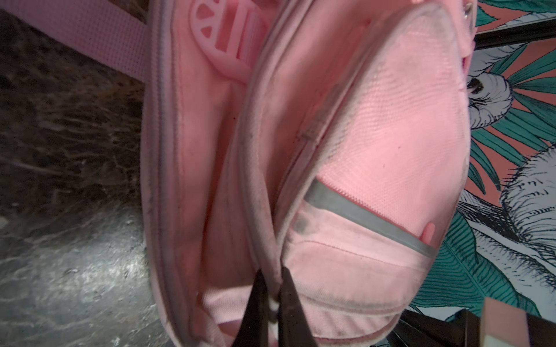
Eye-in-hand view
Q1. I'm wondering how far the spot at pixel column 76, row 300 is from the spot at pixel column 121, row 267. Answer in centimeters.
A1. 2.2 centimeters

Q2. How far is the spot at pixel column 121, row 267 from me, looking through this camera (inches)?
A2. 4.4 inches

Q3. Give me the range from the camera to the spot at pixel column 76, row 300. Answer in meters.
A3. 0.103 meters

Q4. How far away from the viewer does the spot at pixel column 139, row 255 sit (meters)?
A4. 0.118 meters

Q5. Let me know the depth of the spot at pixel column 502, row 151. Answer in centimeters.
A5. 51.8 centimeters

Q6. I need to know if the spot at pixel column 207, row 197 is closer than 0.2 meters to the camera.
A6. Yes

